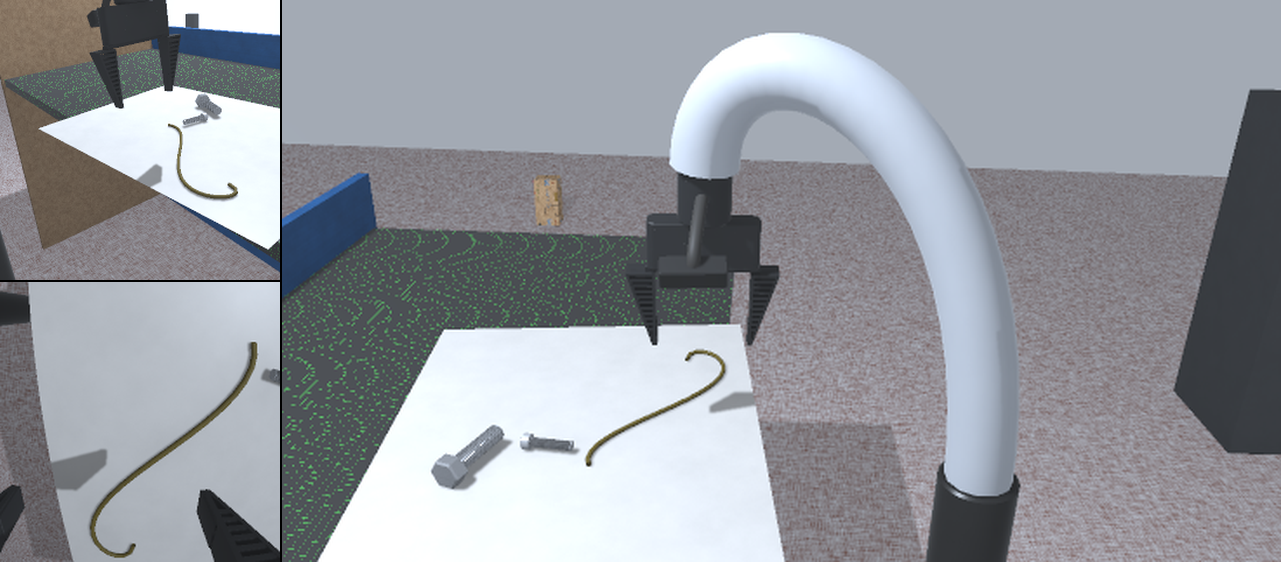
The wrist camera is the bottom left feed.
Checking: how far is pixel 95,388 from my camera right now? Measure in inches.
I'd say 9.4 inches.
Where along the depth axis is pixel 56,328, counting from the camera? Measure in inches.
It's about 8.5 inches away.
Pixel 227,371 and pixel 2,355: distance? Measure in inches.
Roughly 40.7 inches.
